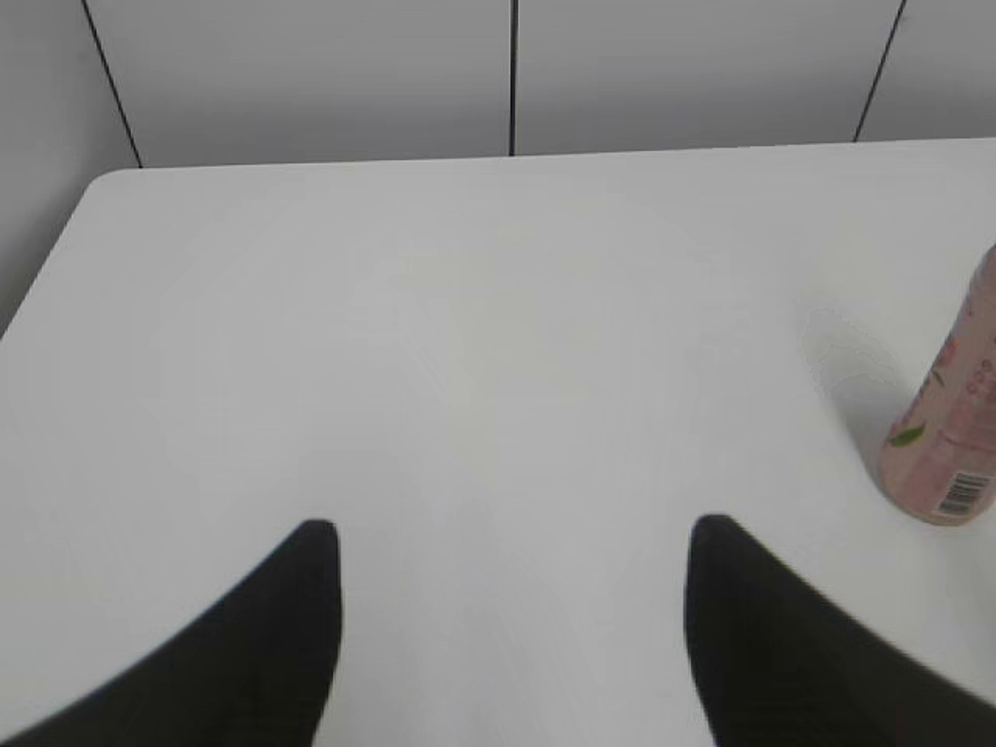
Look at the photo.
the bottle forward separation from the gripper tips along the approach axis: 10 inches.
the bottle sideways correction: Right 9 inches.
